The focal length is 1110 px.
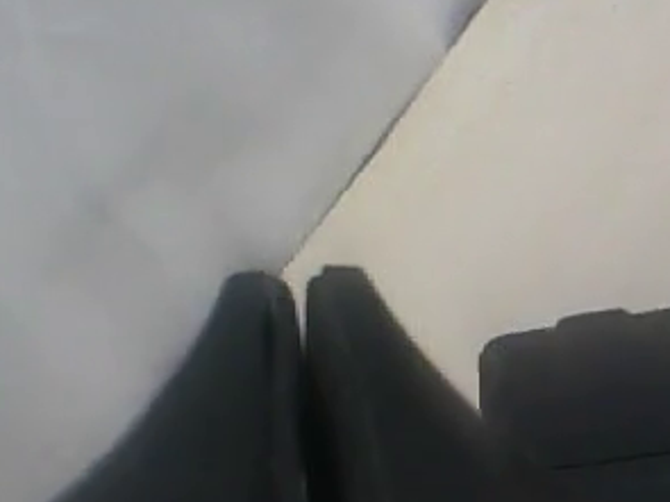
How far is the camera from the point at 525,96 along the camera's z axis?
2.113 feet

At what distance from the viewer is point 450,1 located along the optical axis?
2.296 feet

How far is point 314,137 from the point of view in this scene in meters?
0.634

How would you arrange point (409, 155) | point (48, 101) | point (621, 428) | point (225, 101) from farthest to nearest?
point (409, 155) > point (225, 101) > point (48, 101) > point (621, 428)

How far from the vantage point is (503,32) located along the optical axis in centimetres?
69.2

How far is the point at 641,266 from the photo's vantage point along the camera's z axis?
1.756 feet

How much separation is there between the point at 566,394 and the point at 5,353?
0.252 metres

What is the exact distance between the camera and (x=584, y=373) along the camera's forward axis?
434 mm

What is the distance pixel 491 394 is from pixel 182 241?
20.2 cm

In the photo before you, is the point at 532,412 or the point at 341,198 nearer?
the point at 532,412

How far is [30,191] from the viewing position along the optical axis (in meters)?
0.505

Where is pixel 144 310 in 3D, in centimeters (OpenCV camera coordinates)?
(-9.7, 3.0, 57.5)

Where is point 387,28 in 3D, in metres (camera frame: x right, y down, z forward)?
(0.032, -0.132, 0.657)

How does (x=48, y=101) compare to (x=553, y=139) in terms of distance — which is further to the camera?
(x=553, y=139)

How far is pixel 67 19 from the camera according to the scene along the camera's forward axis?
493 mm

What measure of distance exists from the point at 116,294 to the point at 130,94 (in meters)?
0.101

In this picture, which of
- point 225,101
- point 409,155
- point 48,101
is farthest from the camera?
point 409,155

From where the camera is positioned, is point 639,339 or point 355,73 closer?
point 639,339

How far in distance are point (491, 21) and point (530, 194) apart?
15.9 centimetres

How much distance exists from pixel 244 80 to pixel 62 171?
0.382 ft

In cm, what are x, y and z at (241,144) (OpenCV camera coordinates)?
(-5.0, -5.7, 59.3)

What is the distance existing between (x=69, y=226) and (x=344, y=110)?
0.190m

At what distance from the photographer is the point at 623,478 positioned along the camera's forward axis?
40.3 centimetres
